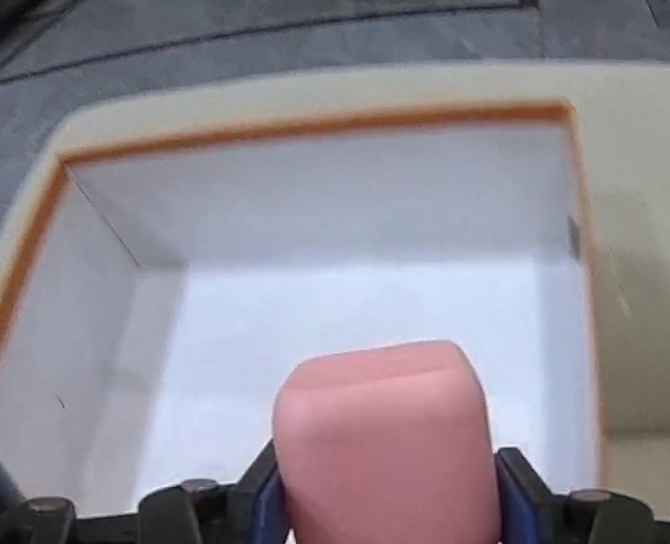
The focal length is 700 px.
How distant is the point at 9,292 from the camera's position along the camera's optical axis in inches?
13.46

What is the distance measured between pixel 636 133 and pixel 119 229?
342 mm

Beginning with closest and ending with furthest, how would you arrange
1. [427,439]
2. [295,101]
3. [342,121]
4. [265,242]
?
[427,439]
[342,121]
[265,242]
[295,101]

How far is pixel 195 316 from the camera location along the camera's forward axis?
433 millimetres

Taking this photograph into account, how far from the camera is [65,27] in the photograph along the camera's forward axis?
8.550 ft

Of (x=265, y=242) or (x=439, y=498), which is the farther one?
(x=265, y=242)

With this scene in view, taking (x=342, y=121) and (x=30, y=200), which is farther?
(x=30, y=200)

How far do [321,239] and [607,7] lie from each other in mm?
1649

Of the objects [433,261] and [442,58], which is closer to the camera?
[433,261]

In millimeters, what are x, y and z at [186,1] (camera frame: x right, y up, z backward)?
(-567, 1002, -2437)

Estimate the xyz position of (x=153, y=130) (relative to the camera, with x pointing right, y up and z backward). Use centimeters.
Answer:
(-15.2, 11.8, -56.5)

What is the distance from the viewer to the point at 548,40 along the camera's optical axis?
5.314 ft

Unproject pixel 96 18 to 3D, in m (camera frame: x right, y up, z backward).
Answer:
(-0.968, 1.013, -2.577)

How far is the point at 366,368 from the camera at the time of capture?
12.0 centimetres

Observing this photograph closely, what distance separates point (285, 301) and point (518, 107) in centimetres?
18.3

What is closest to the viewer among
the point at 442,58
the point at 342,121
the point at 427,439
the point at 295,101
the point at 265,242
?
the point at 427,439

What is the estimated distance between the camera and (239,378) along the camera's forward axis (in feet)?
1.306

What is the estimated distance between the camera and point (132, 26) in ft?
7.769

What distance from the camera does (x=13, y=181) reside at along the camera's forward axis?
1650 mm

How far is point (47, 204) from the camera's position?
0.374 metres

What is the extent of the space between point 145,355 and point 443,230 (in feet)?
0.647

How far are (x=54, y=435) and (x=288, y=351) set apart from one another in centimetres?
14.3

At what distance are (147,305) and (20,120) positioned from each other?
1.778m
